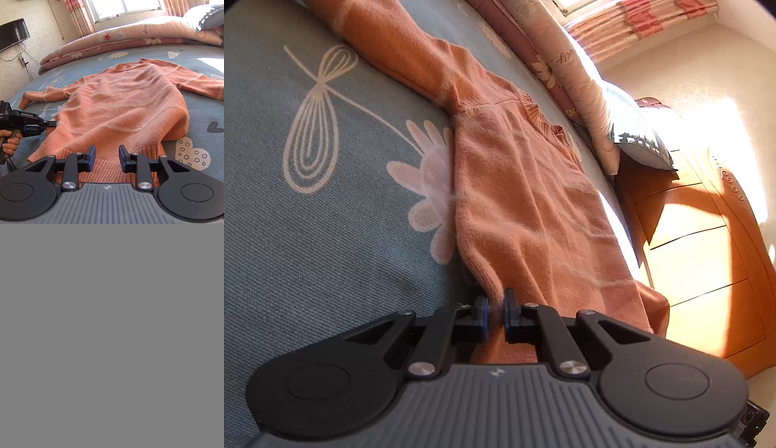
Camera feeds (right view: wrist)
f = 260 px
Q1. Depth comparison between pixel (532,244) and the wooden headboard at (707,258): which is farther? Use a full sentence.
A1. Out of pixel (532,244) and the wooden headboard at (707,258), the one further from the camera is the wooden headboard at (707,258).

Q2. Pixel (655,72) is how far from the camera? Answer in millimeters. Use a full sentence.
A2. The estimated depth of pixel (655,72) from the camera is 1582 mm.

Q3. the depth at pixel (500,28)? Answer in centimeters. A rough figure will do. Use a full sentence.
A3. In this image, the depth of pixel (500,28) is roughly 65 cm.

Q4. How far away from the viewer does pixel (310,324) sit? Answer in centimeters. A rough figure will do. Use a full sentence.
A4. From the lens, pixel (310,324) is about 8 cm away.

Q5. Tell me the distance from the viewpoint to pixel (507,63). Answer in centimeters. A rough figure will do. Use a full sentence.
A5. The distance between the lens and pixel (507,63) is 53 cm.

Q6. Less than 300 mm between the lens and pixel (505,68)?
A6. No.

